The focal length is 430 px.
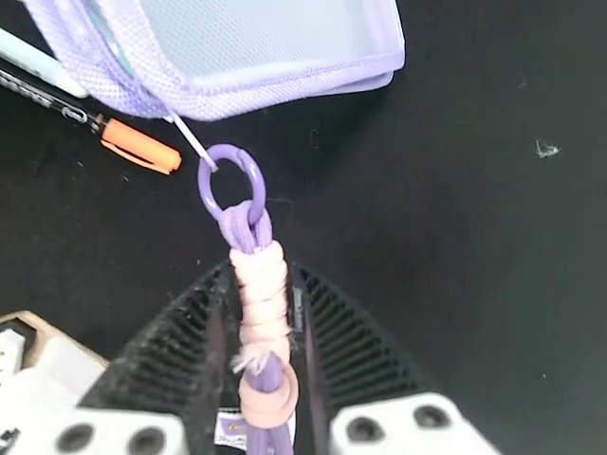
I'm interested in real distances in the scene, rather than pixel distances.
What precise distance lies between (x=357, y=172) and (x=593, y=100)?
212 millimetres

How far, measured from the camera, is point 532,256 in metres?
0.35

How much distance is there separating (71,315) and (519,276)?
32.2 centimetres

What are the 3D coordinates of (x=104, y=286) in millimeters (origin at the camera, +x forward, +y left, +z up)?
(250, 112, -38)

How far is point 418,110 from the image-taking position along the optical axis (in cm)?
29.8

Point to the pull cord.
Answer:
(257, 327)

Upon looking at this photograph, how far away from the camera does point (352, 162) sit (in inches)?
11.31

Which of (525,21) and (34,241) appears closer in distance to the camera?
(34,241)

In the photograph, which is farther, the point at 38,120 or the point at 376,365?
the point at 38,120

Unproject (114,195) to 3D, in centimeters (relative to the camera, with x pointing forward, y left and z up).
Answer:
(24.5, 10.4, 1.5)

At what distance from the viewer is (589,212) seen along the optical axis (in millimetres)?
359

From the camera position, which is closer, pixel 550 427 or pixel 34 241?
pixel 34 241

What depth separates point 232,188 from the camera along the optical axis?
26.3 cm

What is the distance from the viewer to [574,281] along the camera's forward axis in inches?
14.36

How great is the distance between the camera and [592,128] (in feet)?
1.14

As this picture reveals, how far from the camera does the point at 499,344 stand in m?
0.35

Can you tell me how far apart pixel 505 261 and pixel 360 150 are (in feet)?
0.50
